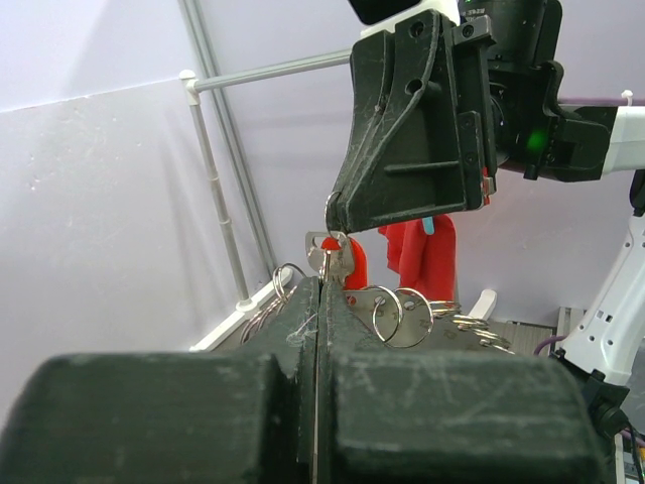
### How far from the spot at (227, 37) is the spot at (192, 61)? Measure in cm. Roughly is fine.
~10 centimetres

### Order the spot at (423, 141) and the spot at (227, 37) by distance to the camera: which is closest?
the spot at (423, 141)

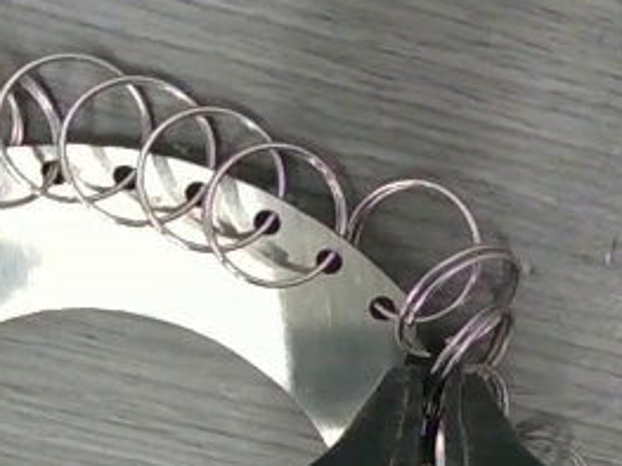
### How far from the spot at (192, 72) is the spot at (381, 247)? Measure in cm. Roughly is fine.
~4 centimetres

